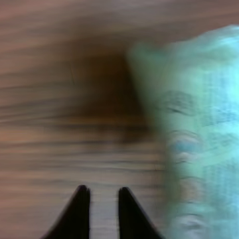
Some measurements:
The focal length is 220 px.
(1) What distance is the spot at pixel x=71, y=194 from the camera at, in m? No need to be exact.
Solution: The spot at pixel x=71, y=194 sits about 0.13 meters away.
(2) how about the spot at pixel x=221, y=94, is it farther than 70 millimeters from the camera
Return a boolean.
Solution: True
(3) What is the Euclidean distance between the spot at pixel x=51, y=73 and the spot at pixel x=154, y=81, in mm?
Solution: Somewhere around 52 millimeters.
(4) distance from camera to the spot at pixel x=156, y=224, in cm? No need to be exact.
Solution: Somewhere near 13 centimeters.
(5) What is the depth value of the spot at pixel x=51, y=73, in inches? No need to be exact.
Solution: 4 inches, roughly.
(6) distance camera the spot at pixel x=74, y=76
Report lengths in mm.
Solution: About 107 millimeters from the camera.
